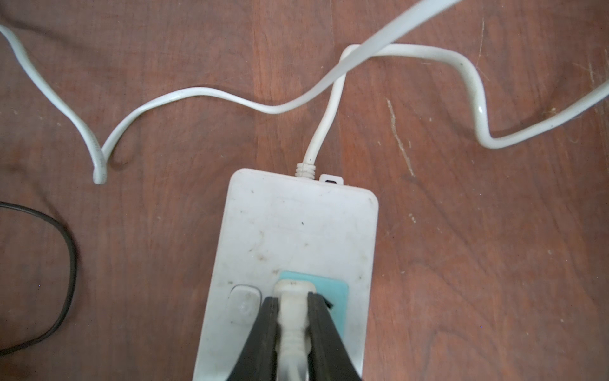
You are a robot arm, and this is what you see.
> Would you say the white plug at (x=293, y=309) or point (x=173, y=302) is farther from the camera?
point (x=173, y=302)
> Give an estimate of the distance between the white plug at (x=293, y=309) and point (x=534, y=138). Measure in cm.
19.9 cm
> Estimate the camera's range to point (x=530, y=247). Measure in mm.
141 mm
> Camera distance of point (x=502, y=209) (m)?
0.144 m
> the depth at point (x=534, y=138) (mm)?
151 mm
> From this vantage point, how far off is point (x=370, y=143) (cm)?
14.7 cm
